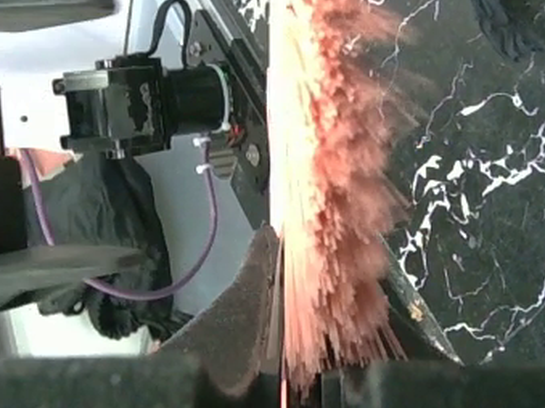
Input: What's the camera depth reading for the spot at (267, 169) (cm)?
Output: approx. 55.7 cm
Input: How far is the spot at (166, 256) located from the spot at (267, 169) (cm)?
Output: approx. 32.3 cm
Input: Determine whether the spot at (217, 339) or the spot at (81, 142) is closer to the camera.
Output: the spot at (217, 339)
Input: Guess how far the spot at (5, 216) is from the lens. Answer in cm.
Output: approx. 25.8 cm
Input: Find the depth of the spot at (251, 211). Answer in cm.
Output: approx. 60.5 cm
